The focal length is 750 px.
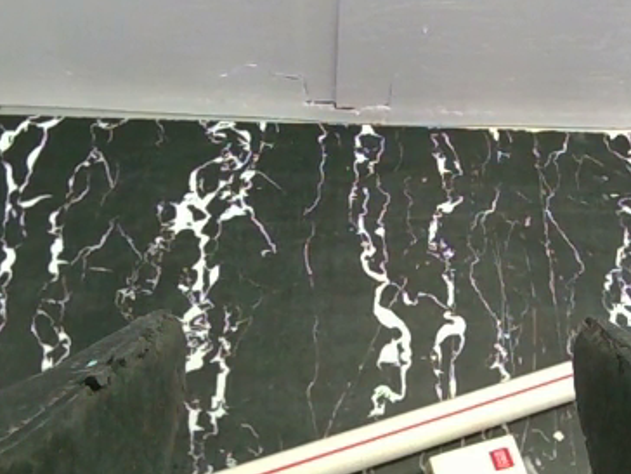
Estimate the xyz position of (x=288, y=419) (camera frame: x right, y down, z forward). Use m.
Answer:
(-0.016, 0.118, 0.488)

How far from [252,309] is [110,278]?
0.104m

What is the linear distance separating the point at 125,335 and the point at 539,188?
1.626ft

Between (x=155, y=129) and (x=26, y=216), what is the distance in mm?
117

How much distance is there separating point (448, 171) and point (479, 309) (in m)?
0.121

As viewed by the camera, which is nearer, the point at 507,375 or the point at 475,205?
the point at 507,375

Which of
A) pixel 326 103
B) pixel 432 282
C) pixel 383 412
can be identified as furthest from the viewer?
pixel 326 103

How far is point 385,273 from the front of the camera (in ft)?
1.775

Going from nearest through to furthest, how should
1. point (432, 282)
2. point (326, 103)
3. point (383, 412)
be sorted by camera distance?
point (383, 412)
point (432, 282)
point (326, 103)

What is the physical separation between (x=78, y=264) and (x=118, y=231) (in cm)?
3.6

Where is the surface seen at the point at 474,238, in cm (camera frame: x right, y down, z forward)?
(12.0, 0.1, 55.5)

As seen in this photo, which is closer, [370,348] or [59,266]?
[370,348]

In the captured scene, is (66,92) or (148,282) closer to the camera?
(148,282)

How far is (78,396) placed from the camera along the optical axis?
10.1 cm

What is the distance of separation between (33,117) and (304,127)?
215 millimetres

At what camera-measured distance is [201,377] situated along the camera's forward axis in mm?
504

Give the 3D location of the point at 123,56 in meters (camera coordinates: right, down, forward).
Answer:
(-0.142, -0.136, 0.581)

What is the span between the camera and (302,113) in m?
0.613

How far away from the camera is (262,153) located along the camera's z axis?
597 mm

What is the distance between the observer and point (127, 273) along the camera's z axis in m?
0.546

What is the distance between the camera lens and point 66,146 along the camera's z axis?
0.604m

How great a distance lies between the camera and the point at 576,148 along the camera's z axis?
23.45 inches

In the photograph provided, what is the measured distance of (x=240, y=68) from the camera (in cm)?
58.3
